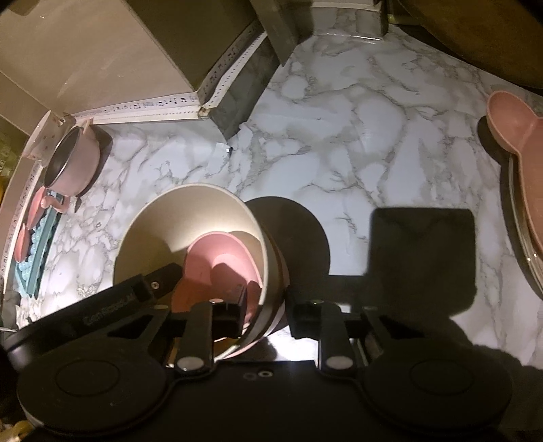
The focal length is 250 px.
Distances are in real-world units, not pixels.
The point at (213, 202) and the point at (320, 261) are 0.103 m apart.
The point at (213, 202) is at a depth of 0.159 m.
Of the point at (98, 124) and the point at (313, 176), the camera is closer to the point at (313, 176).
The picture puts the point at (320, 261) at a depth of 0.208 m.
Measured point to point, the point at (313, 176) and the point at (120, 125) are 0.308 m apart.
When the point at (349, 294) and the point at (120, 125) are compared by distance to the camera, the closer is the point at (349, 294).
